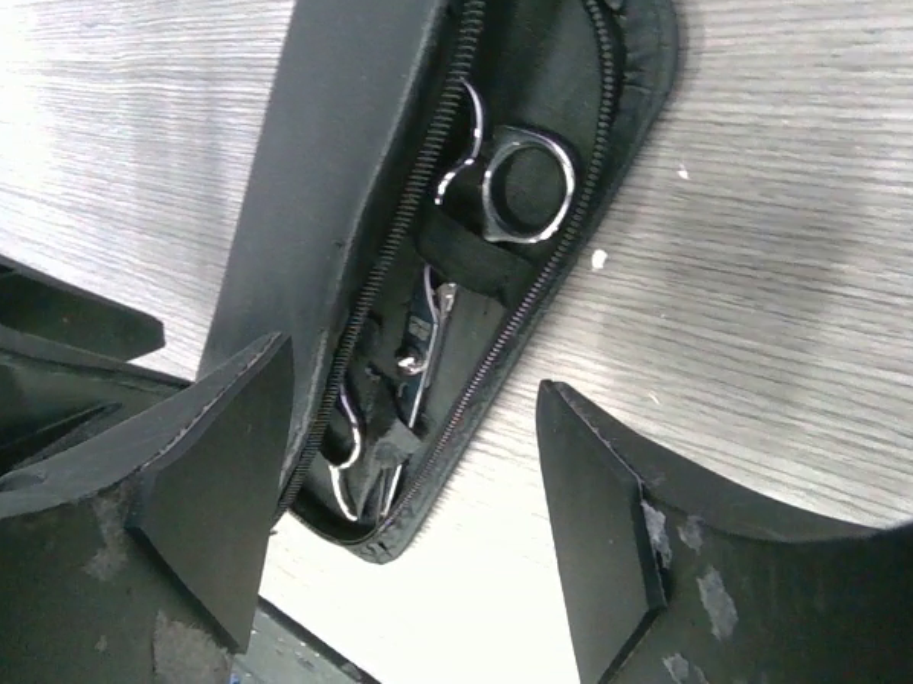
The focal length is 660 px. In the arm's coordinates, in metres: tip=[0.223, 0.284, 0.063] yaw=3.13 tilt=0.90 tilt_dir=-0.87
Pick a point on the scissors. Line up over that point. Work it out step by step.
Scissors: at (567, 187)
Going straight down, the gripper lands at: (508, 350)
Error right in the image ≈ 0.016 m
Error up in the image ≈ 0.044 m
Image right, in the arm's axes = (cos(yaw), sin(yaw)) = (cos(3.13), sin(3.13)) = (-1.000, 0.012)
Image up, in the arm's axes = (-sin(yaw), cos(yaw)) = (-0.012, -1.000)
Move = error right · image right + error up · image up = 0.016 · (-1.000, 0.012) + 0.044 · (-0.012, -1.000) = (-0.017, -0.044) m
New position = tip + move = (0.223, 0.284) + (-0.017, -0.044) = (0.206, 0.240) m
Distance to move = √((-0.017)² + (-0.044)²) = 0.047 m
Lined up to begin with (within 0.02 m)? 0.047 ≥ 0.02, so no
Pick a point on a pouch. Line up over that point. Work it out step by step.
Pouch: at (335, 180)
Going straight down, the gripper lands at: (508, 350)
Error right in the image ≈ -0.051 m
Error up in the image ≈ 0.044 m
Image right, in the arm's axes = (cos(yaw), sin(yaw)) = (cos(3.13), sin(3.13)) = (-1.000, 0.012)
Image up, in the arm's axes = (-sin(yaw), cos(yaw)) = (-0.012, -1.000)
Move = error right · image right + error up · image up = -0.051 · (-1.000, 0.012) + 0.044 · (-0.012, -1.000) = (0.050, -0.045) m
New position = tip + move = (0.223, 0.284) + (0.050, -0.045) = (0.273, 0.239) m
Distance to move = √(0.050² + (-0.045)²) = 0.067 m
Lined up to begin with (within 0.02 m)? 0.067 ≥ 0.02, so no
